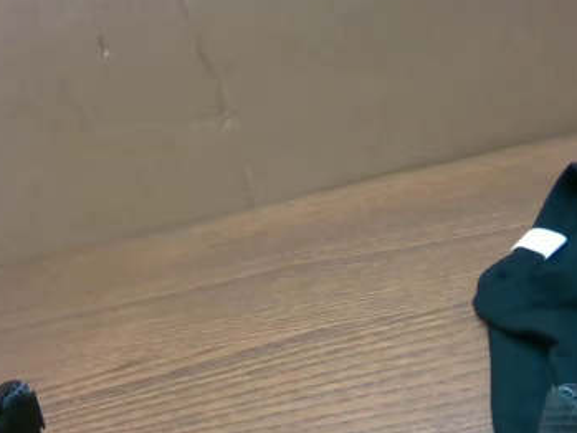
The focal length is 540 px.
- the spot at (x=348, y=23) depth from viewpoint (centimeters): 54.5
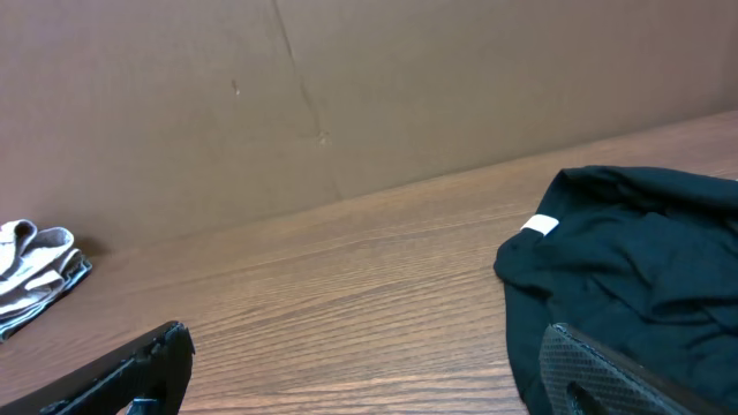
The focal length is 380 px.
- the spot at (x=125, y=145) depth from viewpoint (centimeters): 62.2
